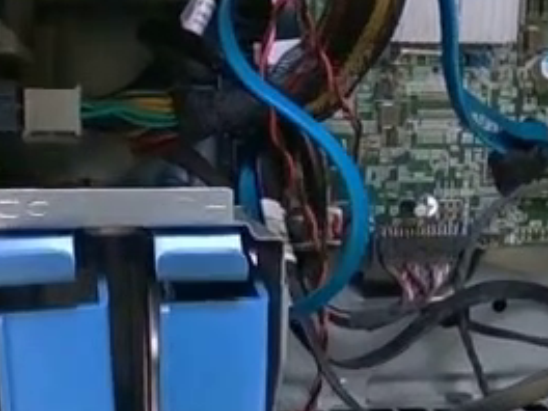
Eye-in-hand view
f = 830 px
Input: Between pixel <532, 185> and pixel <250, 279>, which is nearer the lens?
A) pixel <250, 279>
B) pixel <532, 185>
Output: A) pixel <250, 279>
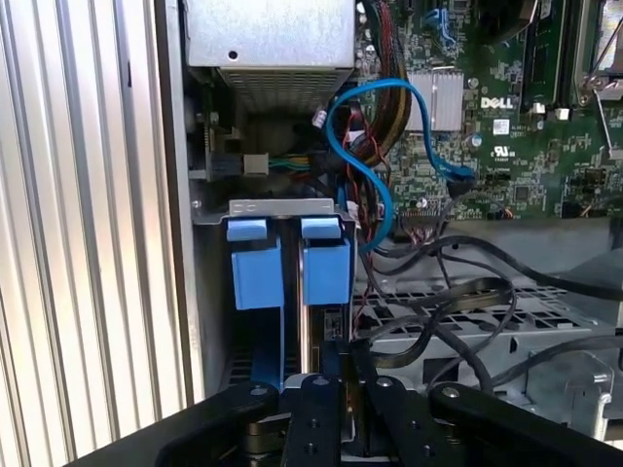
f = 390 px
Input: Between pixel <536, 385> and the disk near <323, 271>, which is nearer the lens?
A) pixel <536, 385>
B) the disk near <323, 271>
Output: B) the disk near <323, 271>
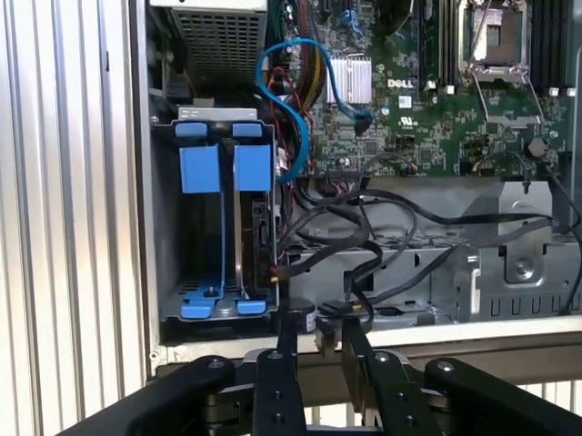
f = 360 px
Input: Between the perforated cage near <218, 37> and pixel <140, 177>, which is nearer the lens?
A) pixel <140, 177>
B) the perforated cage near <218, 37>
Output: A) pixel <140, 177>
